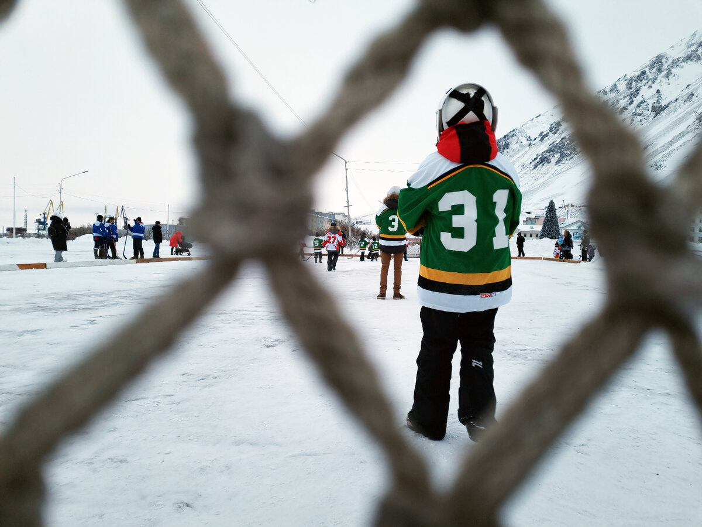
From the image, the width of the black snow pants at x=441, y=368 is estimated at 33 cm.
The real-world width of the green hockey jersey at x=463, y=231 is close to 44 cm.
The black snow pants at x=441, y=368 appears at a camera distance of 201 cm.
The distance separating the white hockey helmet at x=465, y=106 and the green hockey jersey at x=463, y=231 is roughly 49 cm.
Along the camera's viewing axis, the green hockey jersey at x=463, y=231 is 194 cm out.
